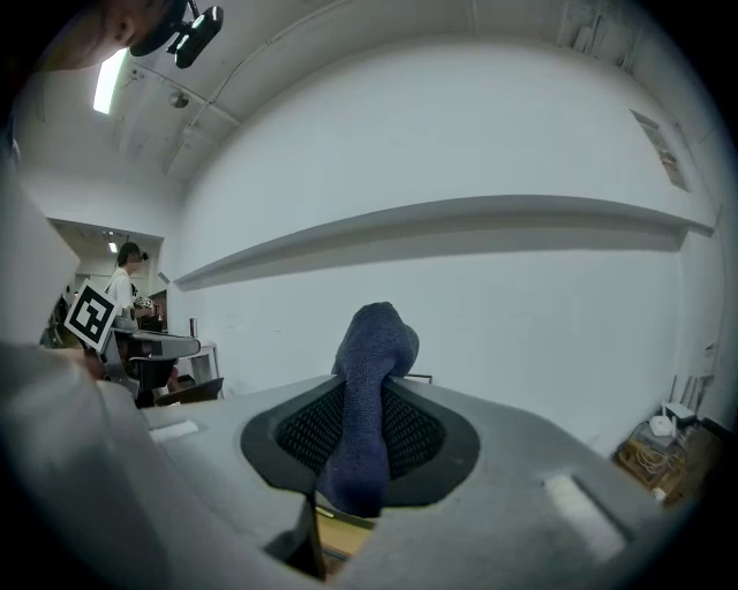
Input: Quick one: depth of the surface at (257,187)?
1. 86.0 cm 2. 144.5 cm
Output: 1
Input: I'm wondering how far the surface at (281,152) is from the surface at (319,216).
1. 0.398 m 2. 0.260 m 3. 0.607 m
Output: 3
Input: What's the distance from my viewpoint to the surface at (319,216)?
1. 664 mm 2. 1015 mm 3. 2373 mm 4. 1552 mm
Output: 1
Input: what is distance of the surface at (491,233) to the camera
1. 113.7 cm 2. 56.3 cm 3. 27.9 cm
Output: 2
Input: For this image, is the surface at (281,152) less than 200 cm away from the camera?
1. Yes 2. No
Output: 1
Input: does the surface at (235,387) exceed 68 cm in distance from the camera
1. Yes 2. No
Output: 1
